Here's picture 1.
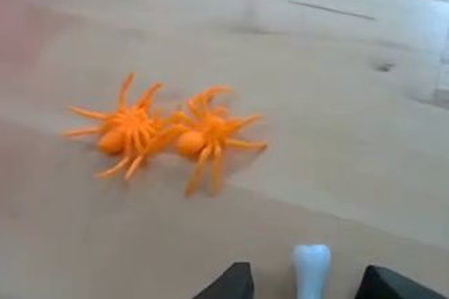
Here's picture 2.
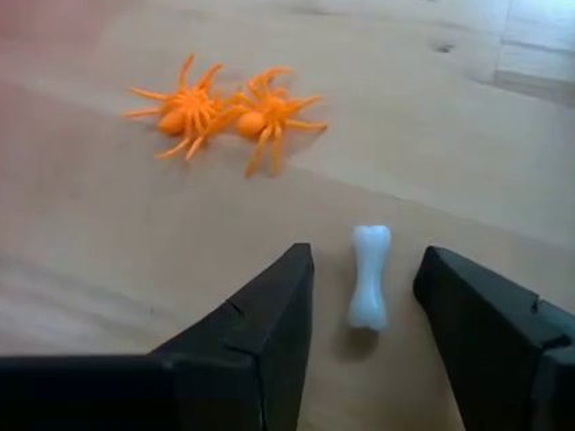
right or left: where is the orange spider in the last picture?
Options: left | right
left
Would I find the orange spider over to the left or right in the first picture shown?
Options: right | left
left
